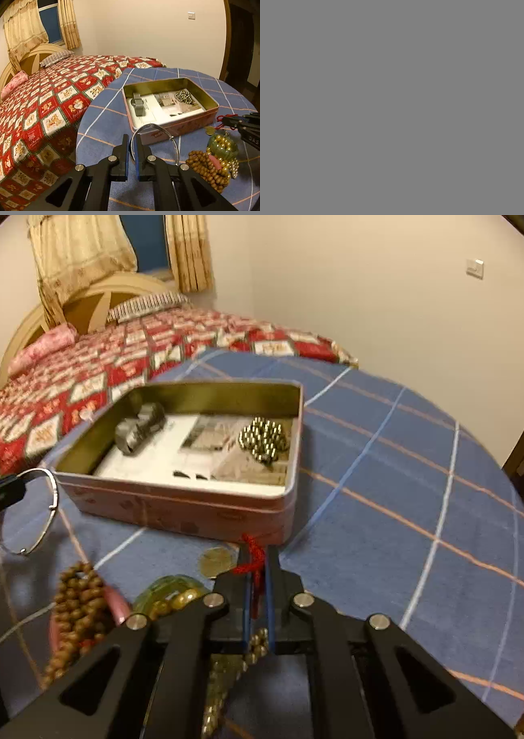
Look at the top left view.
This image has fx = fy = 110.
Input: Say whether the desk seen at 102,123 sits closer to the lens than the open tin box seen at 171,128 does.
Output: no
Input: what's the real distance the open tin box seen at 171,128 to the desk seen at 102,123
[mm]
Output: 141 millimeters
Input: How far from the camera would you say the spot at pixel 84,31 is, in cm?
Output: 175.8 centimeters
